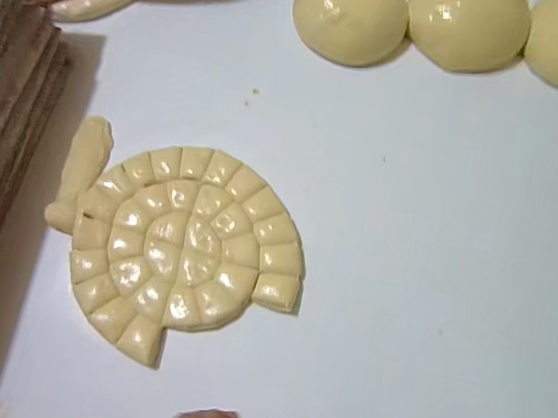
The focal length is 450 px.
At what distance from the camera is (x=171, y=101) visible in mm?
708

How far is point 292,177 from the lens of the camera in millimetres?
791

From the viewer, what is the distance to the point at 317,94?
2.513 ft

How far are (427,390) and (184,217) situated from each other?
1.578 ft

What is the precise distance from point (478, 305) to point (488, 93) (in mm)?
333

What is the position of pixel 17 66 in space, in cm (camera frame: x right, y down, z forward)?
(-34.8, -18.9, 57.7)

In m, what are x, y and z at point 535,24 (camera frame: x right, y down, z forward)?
(0.380, -0.275, 0.686)

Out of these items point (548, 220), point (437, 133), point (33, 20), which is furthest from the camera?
point (437, 133)

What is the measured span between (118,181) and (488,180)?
1.846 feet

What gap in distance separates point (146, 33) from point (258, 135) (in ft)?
0.784

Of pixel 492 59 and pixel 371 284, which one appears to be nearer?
pixel 492 59

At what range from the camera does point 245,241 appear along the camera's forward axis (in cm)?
58.4

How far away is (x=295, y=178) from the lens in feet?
2.596

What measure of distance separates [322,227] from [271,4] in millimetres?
382

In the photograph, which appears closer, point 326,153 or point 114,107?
point 114,107

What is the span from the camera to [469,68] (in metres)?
0.717

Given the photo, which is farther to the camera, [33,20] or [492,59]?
[492,59]

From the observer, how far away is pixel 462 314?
73.1cm

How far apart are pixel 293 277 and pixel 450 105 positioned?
396 mm

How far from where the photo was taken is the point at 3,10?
542 millimetres

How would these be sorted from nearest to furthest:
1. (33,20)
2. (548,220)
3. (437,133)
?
(33,20), (548,220), (437,133)

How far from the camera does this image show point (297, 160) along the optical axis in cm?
79.0

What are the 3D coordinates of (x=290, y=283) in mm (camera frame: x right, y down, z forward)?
(15, 96, 575)
